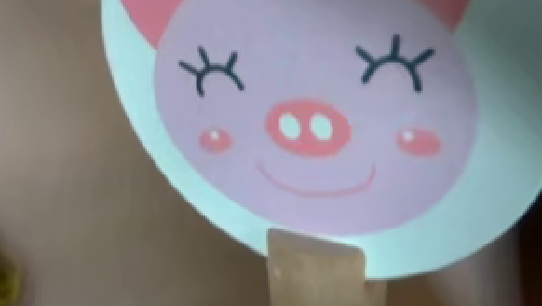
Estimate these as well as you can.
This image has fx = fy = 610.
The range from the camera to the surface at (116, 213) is 24 centimeters.
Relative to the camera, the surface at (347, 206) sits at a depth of 8 centimeters.
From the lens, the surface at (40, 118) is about 23 centimeters away.
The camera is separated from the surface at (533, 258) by 23 centimeters.
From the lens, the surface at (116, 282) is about 25 centimeters away.
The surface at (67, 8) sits 23 centimeters from the camera.
